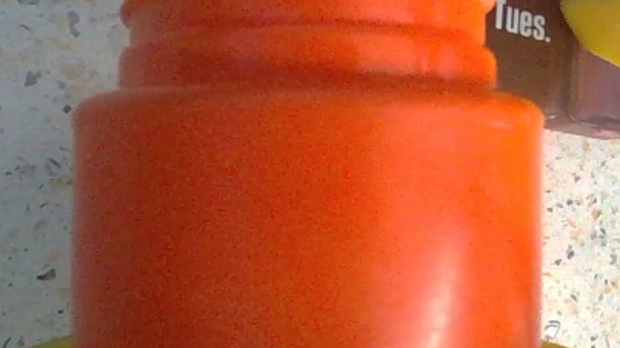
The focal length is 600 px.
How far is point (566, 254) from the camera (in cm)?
16.0
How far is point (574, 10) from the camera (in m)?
0.13
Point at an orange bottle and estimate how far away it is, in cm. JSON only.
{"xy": [306, 233], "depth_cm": 4.7}
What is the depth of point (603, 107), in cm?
13.9
